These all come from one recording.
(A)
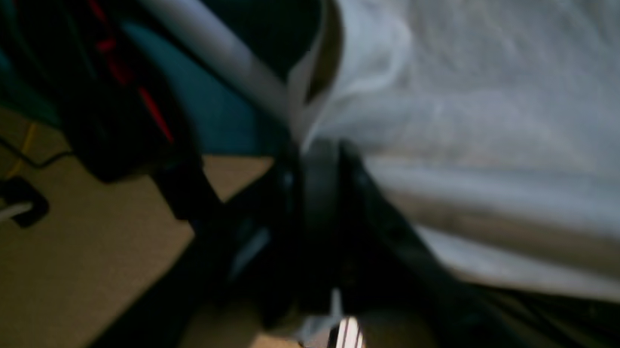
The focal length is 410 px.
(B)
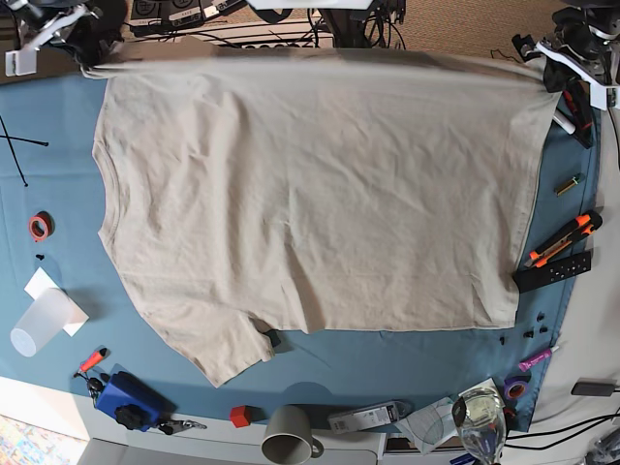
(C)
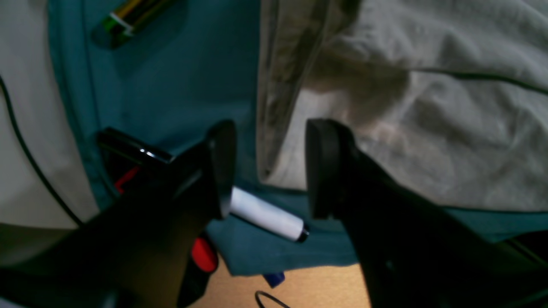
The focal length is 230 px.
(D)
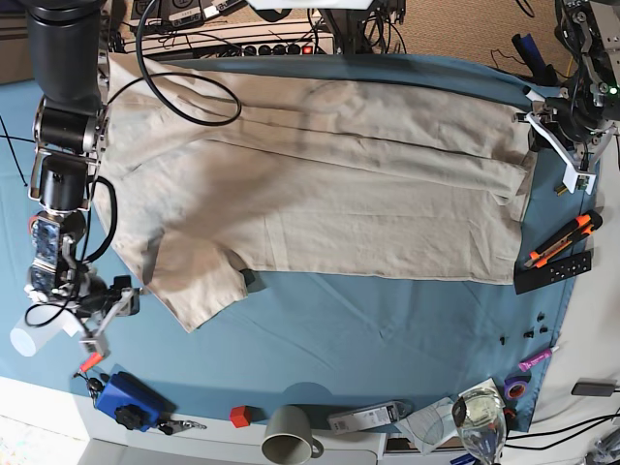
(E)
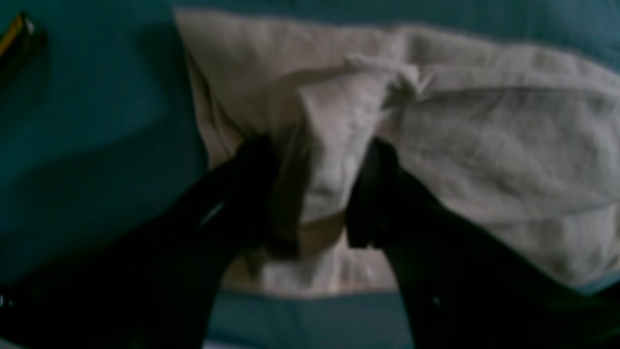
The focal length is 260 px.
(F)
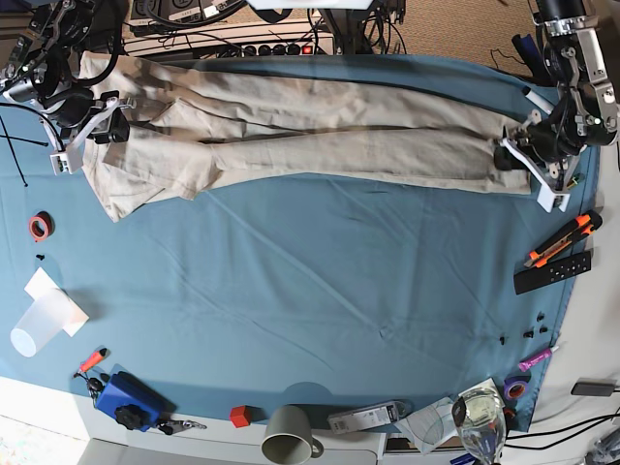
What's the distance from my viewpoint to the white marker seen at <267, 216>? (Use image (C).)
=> 15.8 centimeters
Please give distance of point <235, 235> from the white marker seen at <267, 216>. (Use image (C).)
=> 2.5 centimeters
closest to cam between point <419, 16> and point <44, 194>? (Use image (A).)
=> point <419, 16>
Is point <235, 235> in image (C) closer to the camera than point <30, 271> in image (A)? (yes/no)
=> yes
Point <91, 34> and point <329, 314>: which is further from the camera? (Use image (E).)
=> point <329, 314>
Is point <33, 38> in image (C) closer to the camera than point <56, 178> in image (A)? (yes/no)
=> yes
